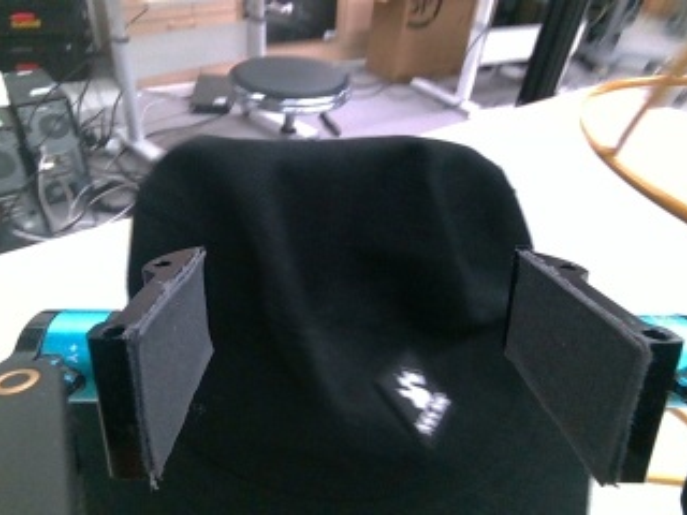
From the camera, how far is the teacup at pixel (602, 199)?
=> I can't tell, because I don't see any teacup.
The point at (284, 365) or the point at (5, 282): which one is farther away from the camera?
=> The point at (5, 282).
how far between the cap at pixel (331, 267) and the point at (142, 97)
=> 2.39 meters.
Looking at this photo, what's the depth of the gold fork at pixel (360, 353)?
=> I don't see a gold fork.
